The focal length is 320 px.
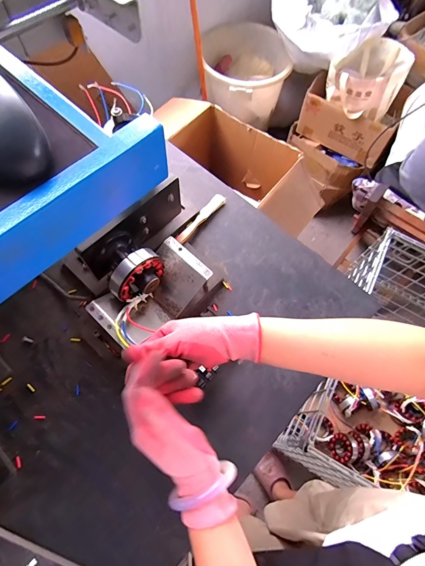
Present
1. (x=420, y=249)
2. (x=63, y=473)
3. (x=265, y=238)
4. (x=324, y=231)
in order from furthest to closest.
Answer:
(x=324, y=231)
(x=420, y=249)
(x=265, y=238)
(x=63, y=473)

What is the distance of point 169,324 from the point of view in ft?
1.24

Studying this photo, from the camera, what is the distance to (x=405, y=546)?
1.115 feet

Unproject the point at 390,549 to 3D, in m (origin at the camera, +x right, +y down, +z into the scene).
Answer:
(0.201, 0.301, 0.352)

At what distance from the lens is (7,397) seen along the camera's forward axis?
471 millimetres

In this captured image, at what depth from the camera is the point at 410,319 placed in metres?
1.08

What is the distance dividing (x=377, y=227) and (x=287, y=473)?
919 millimetres

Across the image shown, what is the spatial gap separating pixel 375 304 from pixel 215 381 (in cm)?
31.7

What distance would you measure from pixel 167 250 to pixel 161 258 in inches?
0.65

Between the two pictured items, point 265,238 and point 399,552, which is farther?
point 265,238

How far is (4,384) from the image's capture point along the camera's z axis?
18.72 inches

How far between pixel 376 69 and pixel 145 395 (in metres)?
1.47

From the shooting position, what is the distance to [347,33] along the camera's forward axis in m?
1.10

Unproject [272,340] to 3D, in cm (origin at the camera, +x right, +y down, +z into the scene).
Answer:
(6.7, 6.3, 35.0)

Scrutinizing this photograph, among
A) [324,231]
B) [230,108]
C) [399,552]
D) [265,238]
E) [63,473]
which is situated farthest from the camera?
[324,231]

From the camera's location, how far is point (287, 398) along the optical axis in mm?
486

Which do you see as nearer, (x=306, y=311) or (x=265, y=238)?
(x=306, y=311)

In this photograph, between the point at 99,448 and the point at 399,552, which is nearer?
the point at 399,552

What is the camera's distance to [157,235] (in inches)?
24.03

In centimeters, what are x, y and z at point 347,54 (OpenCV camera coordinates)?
(47.4, -80.5, 114.4)

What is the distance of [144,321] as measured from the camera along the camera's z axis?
1.618 feet

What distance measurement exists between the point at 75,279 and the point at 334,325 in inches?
16.90

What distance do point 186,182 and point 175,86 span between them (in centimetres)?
102.8
